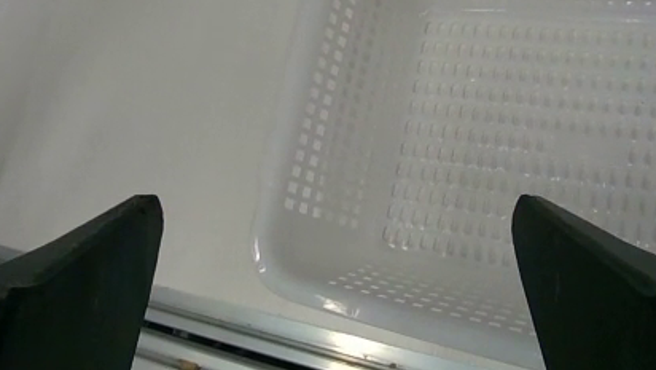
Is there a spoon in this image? No.
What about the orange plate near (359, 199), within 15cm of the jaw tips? There isn't an orange plate in this view.
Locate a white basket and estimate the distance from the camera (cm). (336, 102), 41.5cm
